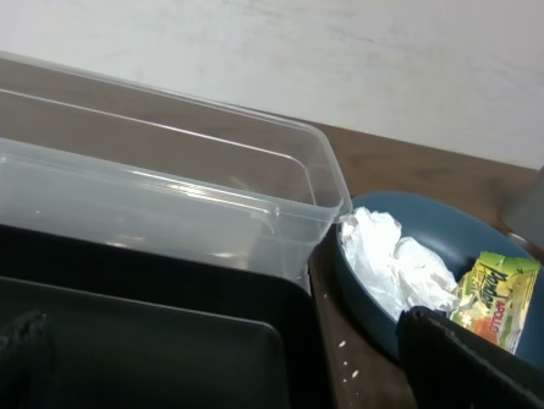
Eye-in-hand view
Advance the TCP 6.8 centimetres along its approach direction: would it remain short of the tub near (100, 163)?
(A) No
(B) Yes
B
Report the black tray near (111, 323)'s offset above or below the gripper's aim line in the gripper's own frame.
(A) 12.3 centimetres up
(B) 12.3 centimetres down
B
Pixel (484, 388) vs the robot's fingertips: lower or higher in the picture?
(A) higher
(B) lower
B
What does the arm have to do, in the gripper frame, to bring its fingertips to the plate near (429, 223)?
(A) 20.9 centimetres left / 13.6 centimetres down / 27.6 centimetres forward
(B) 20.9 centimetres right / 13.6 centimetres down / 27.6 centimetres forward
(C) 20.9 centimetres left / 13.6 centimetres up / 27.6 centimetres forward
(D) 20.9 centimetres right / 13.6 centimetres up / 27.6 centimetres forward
B
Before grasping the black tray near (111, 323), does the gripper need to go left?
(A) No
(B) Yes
B
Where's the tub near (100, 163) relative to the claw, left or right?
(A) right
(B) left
B
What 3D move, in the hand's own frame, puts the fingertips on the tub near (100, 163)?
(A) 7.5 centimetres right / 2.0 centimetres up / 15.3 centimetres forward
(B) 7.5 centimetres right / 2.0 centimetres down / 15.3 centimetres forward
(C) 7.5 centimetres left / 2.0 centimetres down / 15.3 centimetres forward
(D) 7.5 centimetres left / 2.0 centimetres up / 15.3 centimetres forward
C
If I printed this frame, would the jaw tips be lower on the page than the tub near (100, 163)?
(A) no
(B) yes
B
